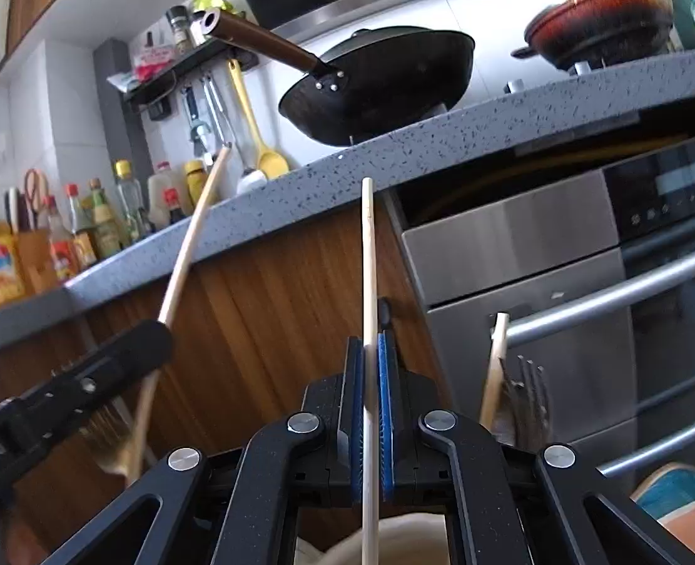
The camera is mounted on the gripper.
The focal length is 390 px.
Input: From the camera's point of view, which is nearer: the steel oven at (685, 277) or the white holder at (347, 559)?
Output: white holder
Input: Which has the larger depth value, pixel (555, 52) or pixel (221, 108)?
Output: pixel (221, 108)
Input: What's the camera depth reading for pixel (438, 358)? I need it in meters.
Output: 0.365
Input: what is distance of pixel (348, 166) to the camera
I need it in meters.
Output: 0.311
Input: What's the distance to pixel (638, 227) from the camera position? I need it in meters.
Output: 0.289
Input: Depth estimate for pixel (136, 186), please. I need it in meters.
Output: 0.783
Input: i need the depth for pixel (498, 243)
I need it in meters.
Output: 0.326
